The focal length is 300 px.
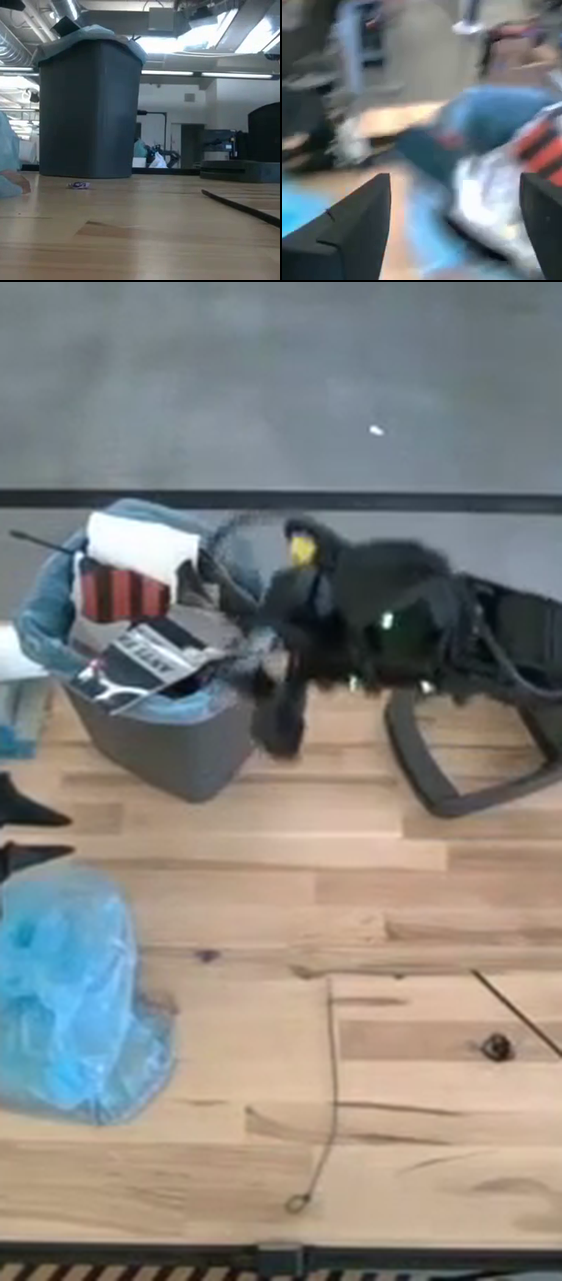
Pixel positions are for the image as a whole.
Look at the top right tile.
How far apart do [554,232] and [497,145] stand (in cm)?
24.4

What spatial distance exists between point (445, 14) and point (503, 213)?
139.86 inches

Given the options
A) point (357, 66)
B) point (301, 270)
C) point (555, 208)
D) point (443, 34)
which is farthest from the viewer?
point (443, 34)

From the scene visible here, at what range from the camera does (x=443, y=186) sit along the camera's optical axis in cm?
25.0

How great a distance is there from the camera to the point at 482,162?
11.65 inches

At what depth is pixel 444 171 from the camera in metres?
0.259

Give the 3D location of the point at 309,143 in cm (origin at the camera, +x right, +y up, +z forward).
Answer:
(-22.0, -0.7, 58.7)

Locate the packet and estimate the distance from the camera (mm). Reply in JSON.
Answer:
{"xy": [543, 153], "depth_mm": 290}

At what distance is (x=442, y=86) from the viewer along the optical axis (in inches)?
95.61

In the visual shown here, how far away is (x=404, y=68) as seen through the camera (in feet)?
8.527

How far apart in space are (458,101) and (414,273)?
0.293 m

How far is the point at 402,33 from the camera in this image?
120.41 inches

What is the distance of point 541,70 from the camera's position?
7.605 feet

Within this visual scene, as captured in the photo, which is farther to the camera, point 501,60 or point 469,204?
point 501,60

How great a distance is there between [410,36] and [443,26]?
457mm

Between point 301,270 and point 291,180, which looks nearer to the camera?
point 301,270

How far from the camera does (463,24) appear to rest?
323.9cm

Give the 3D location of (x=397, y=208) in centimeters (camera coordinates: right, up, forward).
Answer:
(-4.4, -12.6, 54.5)
